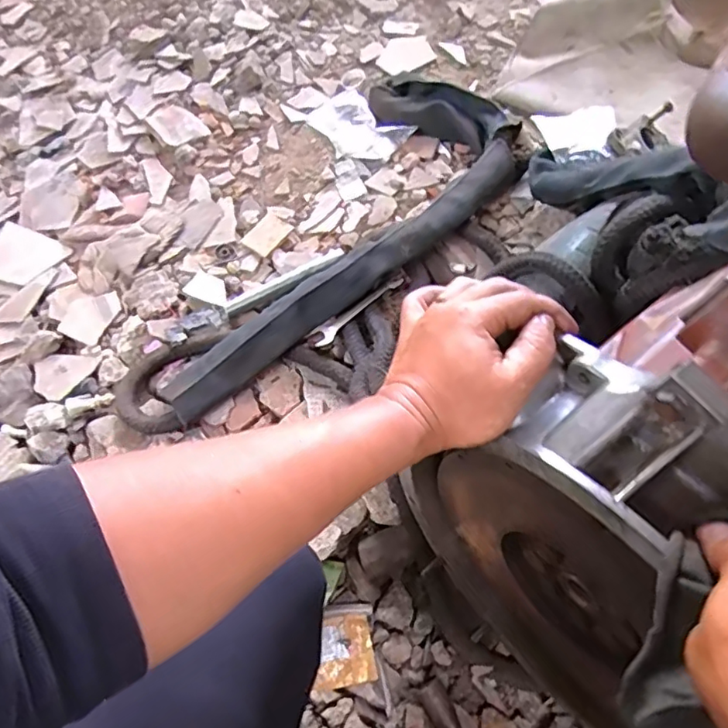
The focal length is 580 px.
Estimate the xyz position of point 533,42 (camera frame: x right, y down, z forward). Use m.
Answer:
(0.285, -0.541, 0.970)

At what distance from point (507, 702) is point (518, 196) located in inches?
26.22

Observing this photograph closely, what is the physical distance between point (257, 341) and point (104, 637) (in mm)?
548

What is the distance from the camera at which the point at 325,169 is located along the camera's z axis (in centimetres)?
90.2

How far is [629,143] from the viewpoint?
0.739 m

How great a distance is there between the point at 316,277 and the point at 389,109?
0.344 meters

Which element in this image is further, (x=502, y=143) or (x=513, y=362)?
(x=502, y=143)

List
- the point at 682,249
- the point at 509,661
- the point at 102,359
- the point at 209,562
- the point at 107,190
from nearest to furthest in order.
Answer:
the point at 209,562 < the point at 682,249 < the point at 509,661 < the point at 102,359 < the point at 107,190

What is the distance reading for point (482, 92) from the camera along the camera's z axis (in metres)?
0.963

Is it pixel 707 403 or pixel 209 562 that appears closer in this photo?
pixel 209 562

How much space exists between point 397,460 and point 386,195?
0.650m

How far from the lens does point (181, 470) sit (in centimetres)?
24.1

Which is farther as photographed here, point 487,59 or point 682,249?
point 487,59

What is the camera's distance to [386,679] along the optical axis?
647 millimetres

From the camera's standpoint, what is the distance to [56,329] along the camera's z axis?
788mm

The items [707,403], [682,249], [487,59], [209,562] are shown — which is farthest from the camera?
[487,59]

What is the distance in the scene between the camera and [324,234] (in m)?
0.855

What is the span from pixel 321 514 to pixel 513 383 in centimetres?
12.7

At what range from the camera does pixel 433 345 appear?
33.7 centimetres

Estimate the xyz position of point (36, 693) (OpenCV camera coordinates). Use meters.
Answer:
(-0.107, 0.108, 0.188)

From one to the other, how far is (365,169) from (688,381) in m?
0.709

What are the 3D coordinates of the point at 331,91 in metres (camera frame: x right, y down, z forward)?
(-0.055, -0.454, 0.958)

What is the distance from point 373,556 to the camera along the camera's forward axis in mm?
661
